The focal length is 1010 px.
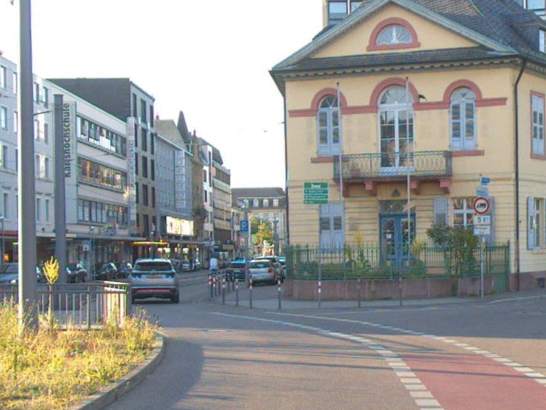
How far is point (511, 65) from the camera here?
128 ft

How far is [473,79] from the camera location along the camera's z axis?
40021mm

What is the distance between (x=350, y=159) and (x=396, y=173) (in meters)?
1.95

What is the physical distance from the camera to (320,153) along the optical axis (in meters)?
42.3

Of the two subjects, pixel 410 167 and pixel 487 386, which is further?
pixel 410 167

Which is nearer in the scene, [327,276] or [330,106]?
[327,276]

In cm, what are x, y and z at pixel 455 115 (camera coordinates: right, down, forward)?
(730, -344, 4025)

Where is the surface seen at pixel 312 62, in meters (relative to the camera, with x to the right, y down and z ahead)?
(1.67, -5.65, 42.54)

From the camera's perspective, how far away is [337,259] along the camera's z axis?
4194 cm

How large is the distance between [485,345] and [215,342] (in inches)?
206

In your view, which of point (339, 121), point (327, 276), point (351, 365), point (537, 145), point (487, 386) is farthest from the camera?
point (537, 145)

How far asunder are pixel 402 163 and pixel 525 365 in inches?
1082

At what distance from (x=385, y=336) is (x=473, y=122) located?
20.1 meters

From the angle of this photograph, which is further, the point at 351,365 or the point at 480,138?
the point at 480,138

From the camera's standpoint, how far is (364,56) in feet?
137

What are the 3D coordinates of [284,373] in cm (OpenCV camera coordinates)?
(16, 230, 1455)

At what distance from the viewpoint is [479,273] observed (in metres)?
37.2

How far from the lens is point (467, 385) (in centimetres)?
1316

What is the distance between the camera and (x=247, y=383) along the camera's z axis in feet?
43.6

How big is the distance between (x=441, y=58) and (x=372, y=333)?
2013 centimetres

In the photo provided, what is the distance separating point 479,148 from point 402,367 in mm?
25597

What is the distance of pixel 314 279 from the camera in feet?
116

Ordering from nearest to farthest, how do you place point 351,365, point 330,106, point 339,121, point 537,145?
point 351,365 → point 339,121 → point 537,145 → point 330,106
